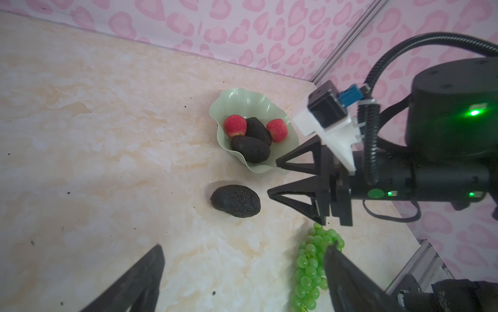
Of the red fruit seen at (277, 129) and the dark avocado seen at (236, 199), the lower depth value goes to the dark avocado.
Measured from the camera, the pale green fruit bowl seen at (237, 101) is 43 cm away.
The physical length of the dark avocado seen at (236, 199) comes to roughly 9 cm.
